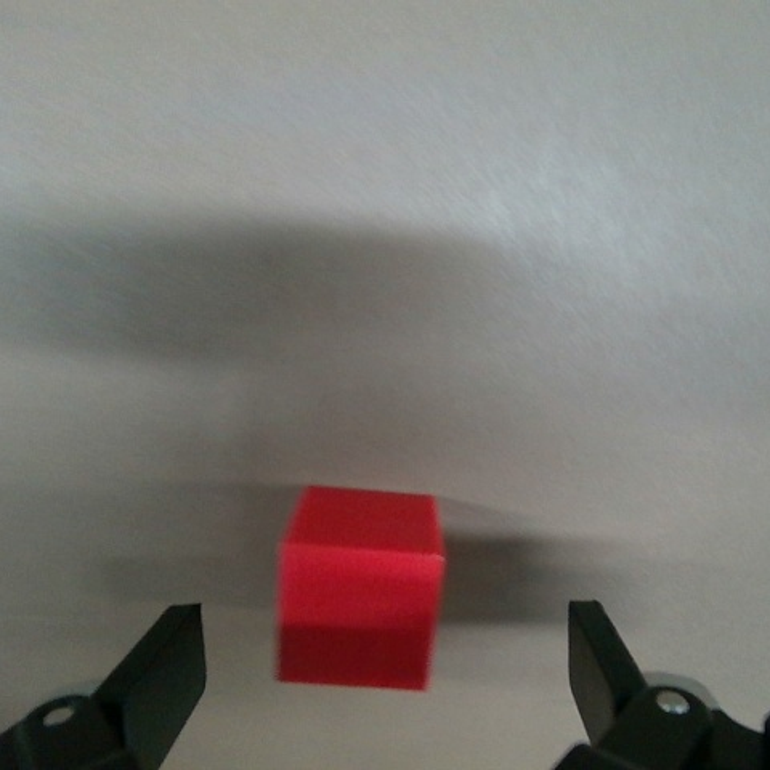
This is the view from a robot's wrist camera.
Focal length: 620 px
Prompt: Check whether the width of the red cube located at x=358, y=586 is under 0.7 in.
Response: No.

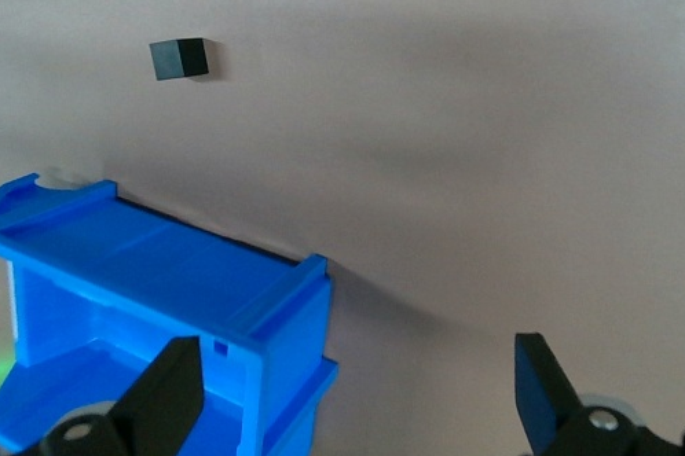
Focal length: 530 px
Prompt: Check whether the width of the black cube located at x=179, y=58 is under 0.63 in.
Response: No.

